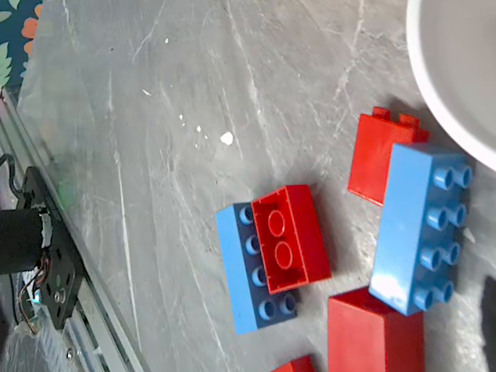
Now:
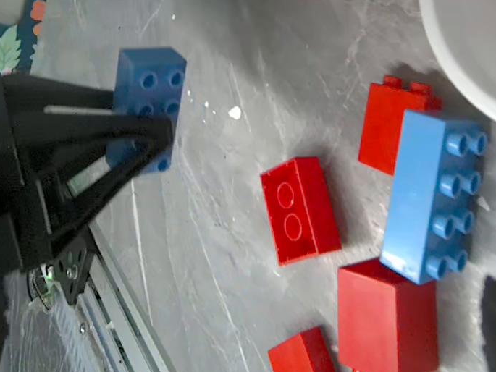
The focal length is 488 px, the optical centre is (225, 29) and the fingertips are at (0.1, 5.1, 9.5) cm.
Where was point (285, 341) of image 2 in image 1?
[275, 370]
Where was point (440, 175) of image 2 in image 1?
[427, 208]
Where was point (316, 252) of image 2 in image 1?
[307, 280]
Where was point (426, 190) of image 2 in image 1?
[414, 222]
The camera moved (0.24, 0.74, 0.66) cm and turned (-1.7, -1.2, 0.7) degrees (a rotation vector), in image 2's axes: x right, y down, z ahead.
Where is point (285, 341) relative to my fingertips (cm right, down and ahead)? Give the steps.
Same point in image 1: (275, 370)
Lens distortion: small
Corrected for the turn = (275, 370) rotated by (1.7, 1.2, -0.7) degrees = (288, 349)
Parallax in y = 349 - 341 = 8 px, too small to triangulate
Depth by eye ~ 26.9 cm
Right of the camera ~ 3.3 cm
Down from the camera ~ 16.2 cm
Offset = (right, down, depth) - fingertips = (3.3, 16.2, 26.9) - (0.1, 5.1, 9.5) = (3.2, 11.1, 17.4) cm
Is that point where the fingertips would close? no
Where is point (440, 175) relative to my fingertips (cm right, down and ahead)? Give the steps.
Same point in image 1: (427, 208)
Lens distortion: small, but non-square pixels can throw off triangulation
Depth by eye ~ 20.0 cm
Right of the camera ~ 8.8 cm
Down from the camera ~ 5.6 cm
Offset = (right, down, depth) - fingertips = (8.8, 5.6, 20.0) - (0.1, 5.1, 9.5) = (8.7, 0.5, 10.5) cm
Is that point where the fingertips would close? no
